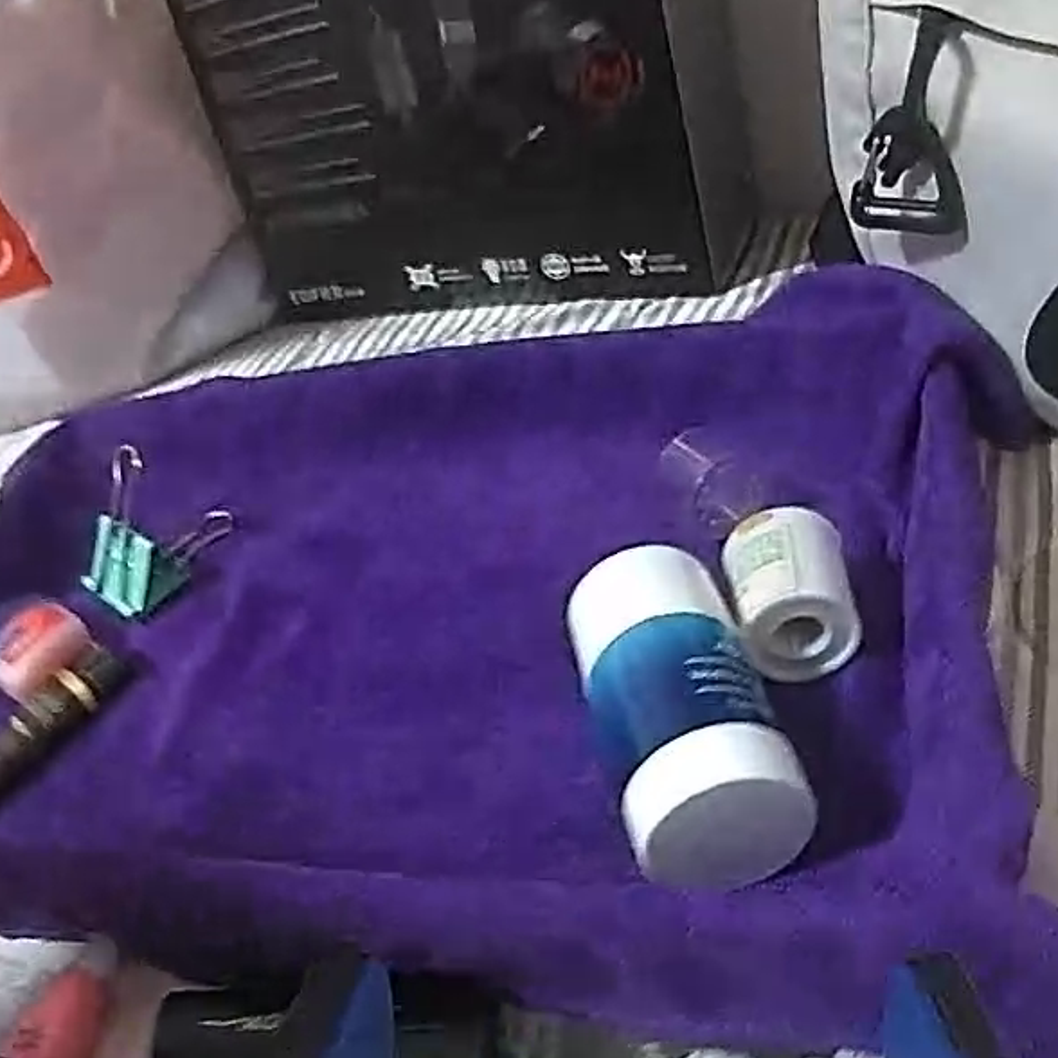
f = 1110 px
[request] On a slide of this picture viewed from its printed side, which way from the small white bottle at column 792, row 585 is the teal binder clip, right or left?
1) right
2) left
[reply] 2
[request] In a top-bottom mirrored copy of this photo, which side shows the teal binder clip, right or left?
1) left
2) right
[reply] 1
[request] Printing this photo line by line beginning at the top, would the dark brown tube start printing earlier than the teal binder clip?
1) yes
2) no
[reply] 2
